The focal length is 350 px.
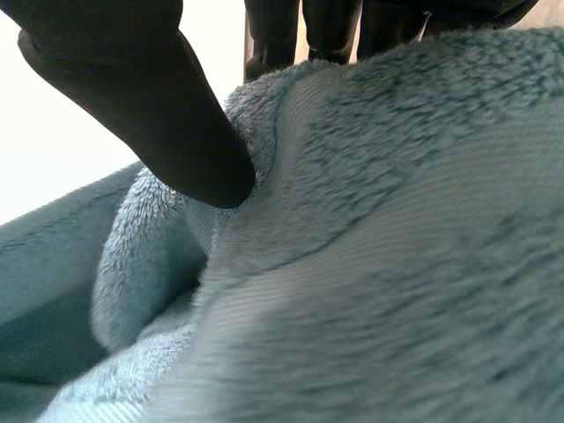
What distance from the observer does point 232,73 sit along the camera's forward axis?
2.570ft
